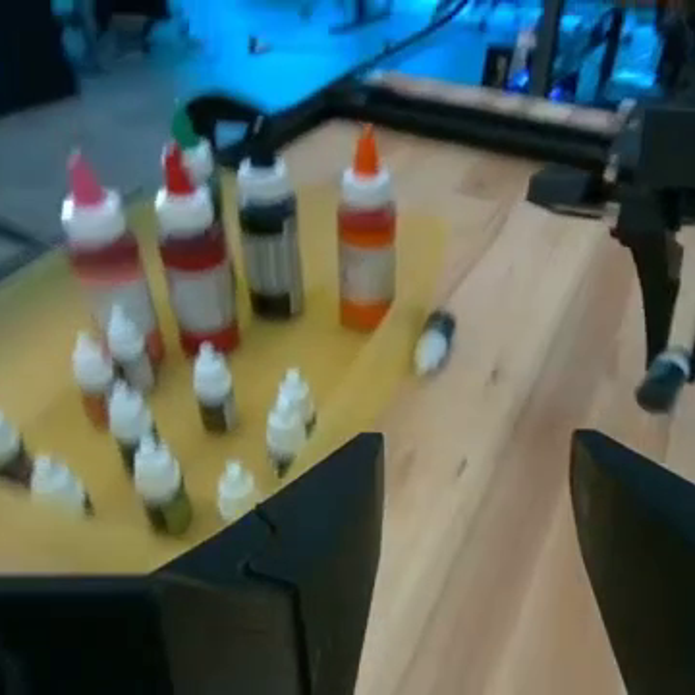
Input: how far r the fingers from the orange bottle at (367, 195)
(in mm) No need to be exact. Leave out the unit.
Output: 257
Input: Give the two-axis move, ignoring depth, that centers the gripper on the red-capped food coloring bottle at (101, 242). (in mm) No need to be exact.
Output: 170 left / 2 up
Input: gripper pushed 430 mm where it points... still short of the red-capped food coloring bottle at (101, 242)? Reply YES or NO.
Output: NO
